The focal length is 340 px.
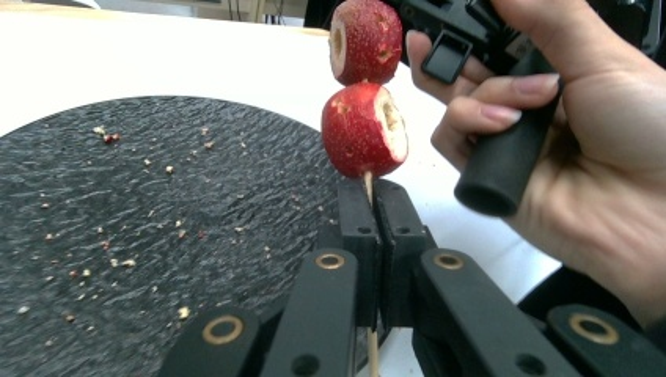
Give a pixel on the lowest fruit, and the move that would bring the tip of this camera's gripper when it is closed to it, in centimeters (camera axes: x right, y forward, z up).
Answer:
(362, 129), offset (-0.2, -1.7, 2.3)

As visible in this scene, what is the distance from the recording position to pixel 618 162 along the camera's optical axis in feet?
0.369

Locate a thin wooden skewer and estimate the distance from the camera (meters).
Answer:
(369, 187), 0.105 meters

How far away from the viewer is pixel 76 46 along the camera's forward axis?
293 mm

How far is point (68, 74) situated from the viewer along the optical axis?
0.257 meters

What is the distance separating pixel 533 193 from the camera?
0.419 feet

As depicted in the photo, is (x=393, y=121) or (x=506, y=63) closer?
(x=393, y=121)

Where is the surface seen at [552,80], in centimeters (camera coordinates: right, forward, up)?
(8.0, 12.2, 3.9)

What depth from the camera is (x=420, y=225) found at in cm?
8.1

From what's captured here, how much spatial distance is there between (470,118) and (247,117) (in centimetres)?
16.3

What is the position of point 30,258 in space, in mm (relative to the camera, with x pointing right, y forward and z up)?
(-118, 132, -28)

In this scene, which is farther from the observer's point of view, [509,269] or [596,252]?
[509,269]

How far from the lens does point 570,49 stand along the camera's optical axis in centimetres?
11.5

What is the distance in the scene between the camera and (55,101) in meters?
0.229

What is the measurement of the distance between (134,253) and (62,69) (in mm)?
201

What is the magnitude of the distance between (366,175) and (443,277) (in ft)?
0.157

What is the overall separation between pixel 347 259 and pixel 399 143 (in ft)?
0.137

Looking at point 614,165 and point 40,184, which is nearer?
point 614,165

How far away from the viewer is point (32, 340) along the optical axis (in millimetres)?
110
